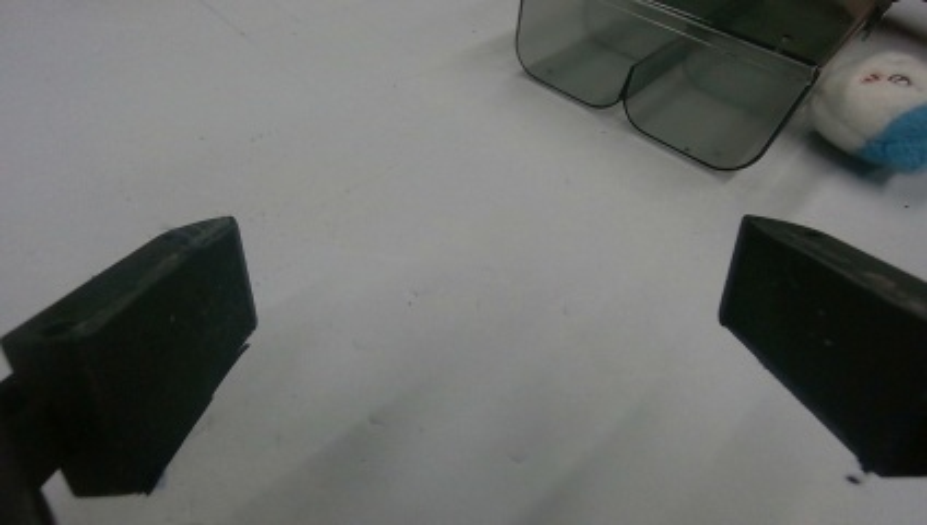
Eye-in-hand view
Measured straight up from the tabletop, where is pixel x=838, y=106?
2.3 cm
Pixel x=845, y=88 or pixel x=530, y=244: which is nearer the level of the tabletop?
pixel x=530, y=244
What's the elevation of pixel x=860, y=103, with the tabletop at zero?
2.8 cm
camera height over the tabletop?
11.6 cm
